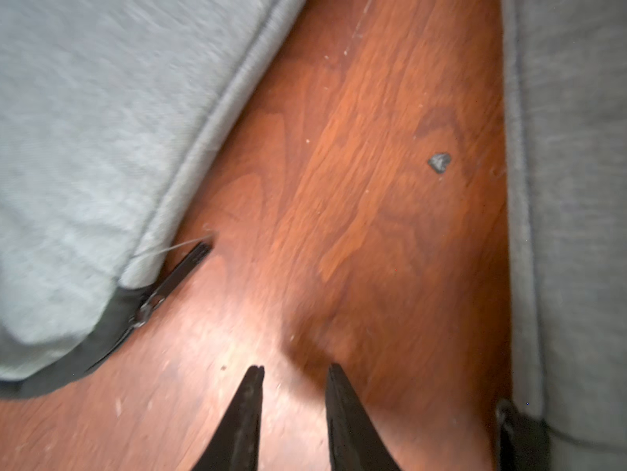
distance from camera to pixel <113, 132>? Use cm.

8.8

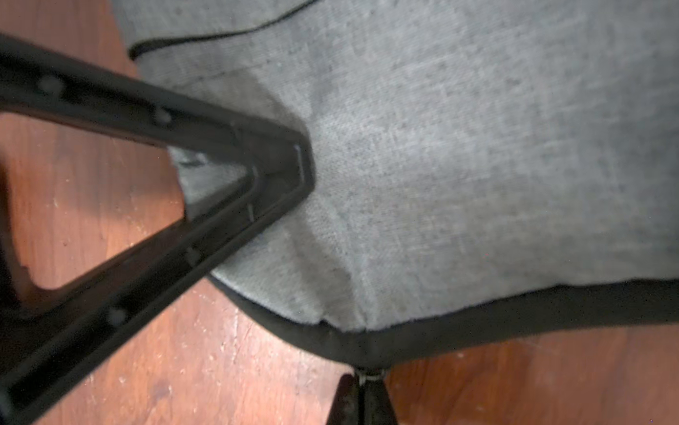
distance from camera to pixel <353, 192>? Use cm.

8.7

